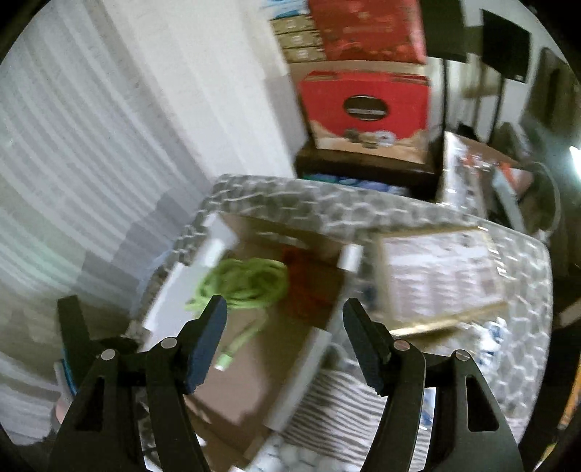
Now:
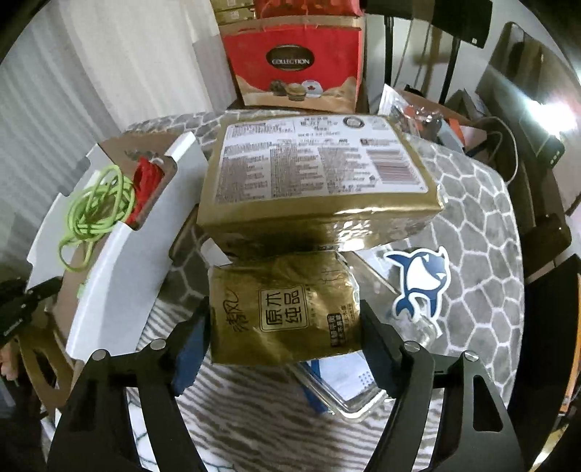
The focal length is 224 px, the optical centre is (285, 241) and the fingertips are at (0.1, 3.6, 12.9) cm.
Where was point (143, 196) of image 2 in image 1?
[299, 284]
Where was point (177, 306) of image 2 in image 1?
[335, 371]
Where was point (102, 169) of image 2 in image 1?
[224, 240]
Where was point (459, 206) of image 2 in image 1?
[514, 283]
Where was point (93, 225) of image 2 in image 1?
[235, 302]
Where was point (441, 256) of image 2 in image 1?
[503, 327]
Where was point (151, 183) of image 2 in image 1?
[304, 270]
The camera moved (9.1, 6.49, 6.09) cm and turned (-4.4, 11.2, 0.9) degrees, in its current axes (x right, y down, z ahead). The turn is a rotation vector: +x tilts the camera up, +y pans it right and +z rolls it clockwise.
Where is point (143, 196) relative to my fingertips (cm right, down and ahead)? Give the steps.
In image 1: (299, 284)
Lens distortion: too large to triangulate
Depth by eye: about 15.7 cm
Right of the camera: about -11.8 cm
Down from the camera: about -3.7 cm
Offset = (right, down, depth) - fingertips = (-11.8, -3.7, 15.7) - (0.1, 3.6, 12.9) = (-11.9, -7.3, 2.8) cm
Between the fingers? no
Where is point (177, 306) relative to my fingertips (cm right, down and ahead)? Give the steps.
In image 1: (335, 371)
Lens distortion: too large to triangulate
Depth by eye: about 14.3 cm
Right of the camera: about -7.7 cm
Down from the camera: about 4.7 cm
Offset = (right, down, depth) - fingertips = (-7.7, 4.7, 14.3) - (0.1, 3.6, 12.9) = (-7.8, 1.1, 1.4) cm
Between the fingers? no
